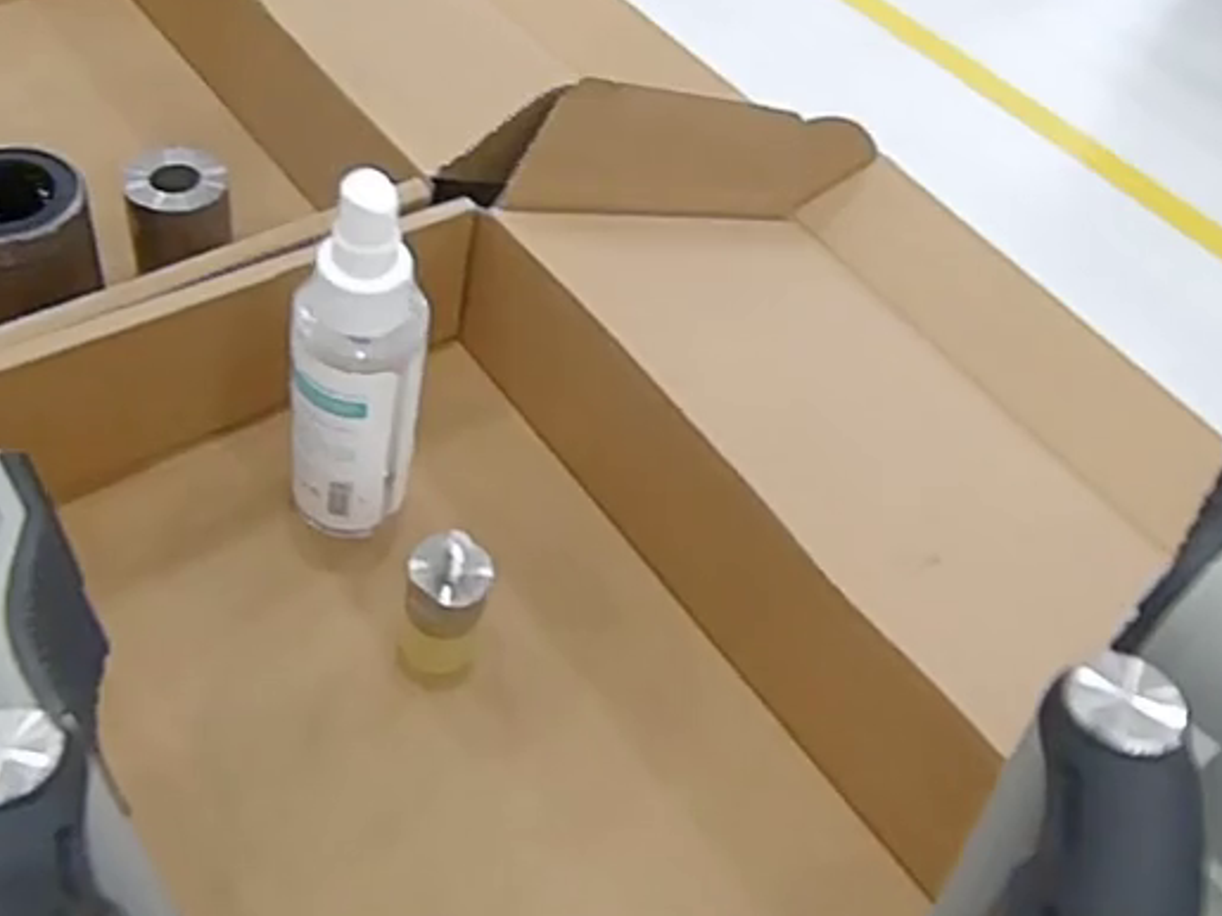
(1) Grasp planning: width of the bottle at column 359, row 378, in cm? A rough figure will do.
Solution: 4 centimeters
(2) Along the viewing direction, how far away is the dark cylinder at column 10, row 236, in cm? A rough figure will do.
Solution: 36 centimeters
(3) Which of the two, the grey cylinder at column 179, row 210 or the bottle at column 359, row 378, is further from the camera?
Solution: the grey cylinder
